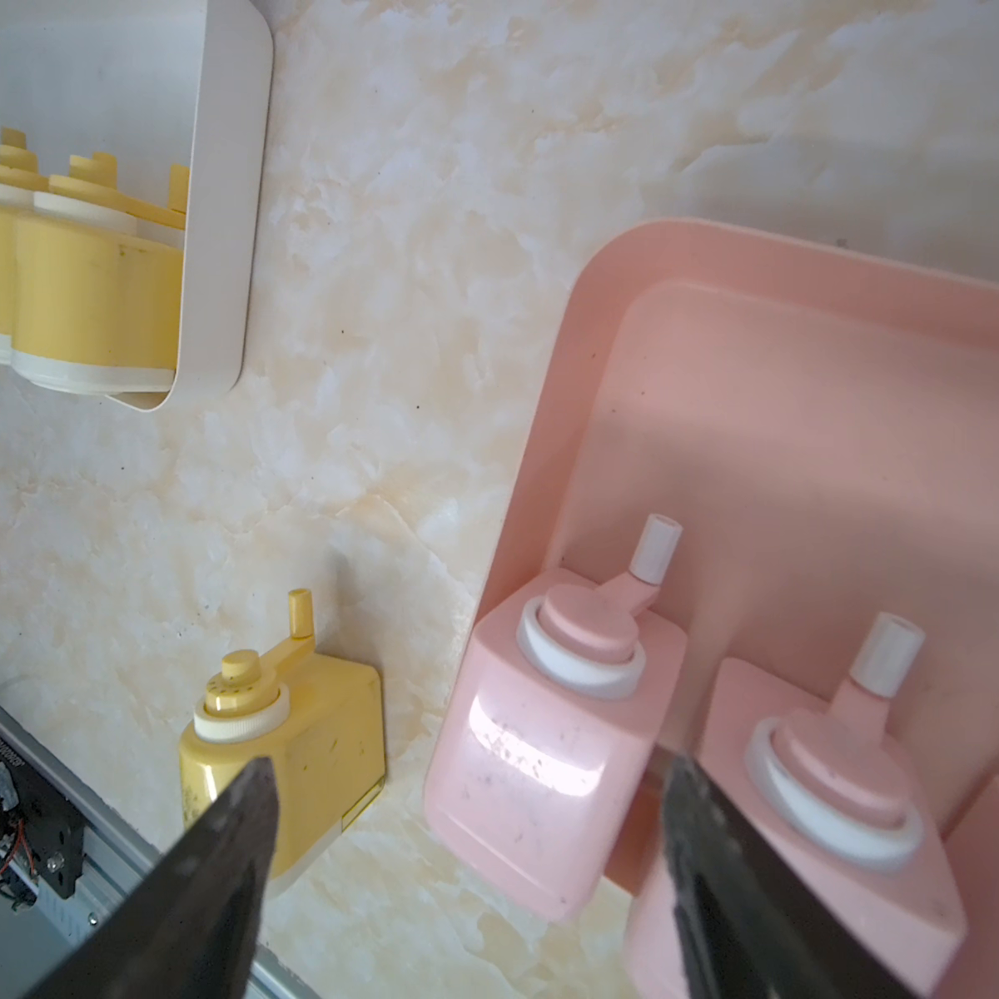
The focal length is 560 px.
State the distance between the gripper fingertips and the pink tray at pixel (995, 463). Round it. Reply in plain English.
The gap from the gripper tips to the pink tray is around 7in.
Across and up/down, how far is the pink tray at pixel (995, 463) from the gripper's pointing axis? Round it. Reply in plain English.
The alignment correction needed for the pink tray at pixel (995, 463) in the gripper's frame is 6in to the right and 1in up.
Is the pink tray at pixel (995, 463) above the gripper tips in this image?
Yes.
